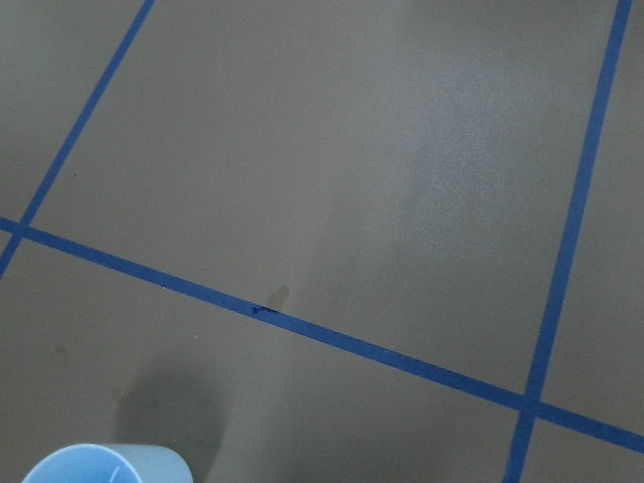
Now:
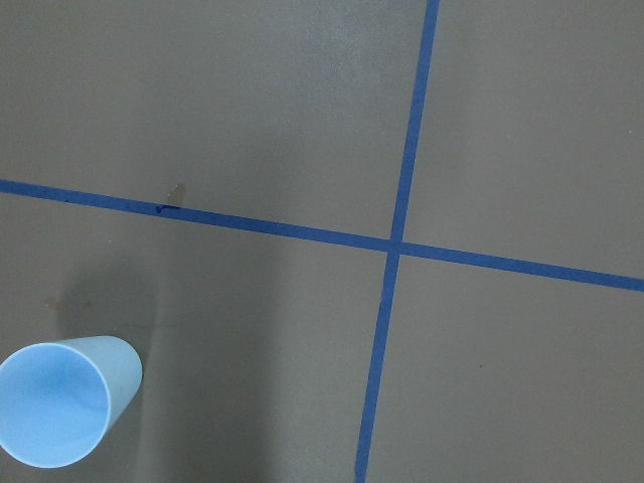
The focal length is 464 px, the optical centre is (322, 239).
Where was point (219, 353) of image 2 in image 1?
out of view
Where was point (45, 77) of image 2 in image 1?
[175, 161]
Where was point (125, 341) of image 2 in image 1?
[182, 458]
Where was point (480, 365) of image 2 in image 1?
out of view
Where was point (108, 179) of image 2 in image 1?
[210, 269]
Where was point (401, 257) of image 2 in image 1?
[538, 420]
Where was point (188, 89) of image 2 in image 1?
[312, 189]
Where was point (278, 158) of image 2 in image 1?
[397, 275]
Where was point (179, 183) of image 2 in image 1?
[283, 285]
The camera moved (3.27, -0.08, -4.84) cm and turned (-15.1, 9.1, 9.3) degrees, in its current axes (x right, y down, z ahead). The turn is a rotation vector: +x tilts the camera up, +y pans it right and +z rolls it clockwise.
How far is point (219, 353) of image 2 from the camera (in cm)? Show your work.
Same point in image 1: out of view, so can't triangulate
Estimated depth ~ 37.1 cm
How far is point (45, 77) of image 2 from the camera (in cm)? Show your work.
Same point in image 1: (175, 161)
Lens distortion: small
With the camera's turn undone = (175, 161) rotated by (15.1, -9.1, -9.3) degrees = (49, 52)
Shift in y = 52 - 77 = -25 px
Pixels from centre = 52 - 239 = -187 px
Depth = (focal length * move down - pixels from centre * move ahead) / shift = (464 * (-0.08) - (-187) * (-4.84)) / (-25) = (-37.12 - 905.08) / (-25) = -942.2 / (-25) = 37.7 cm
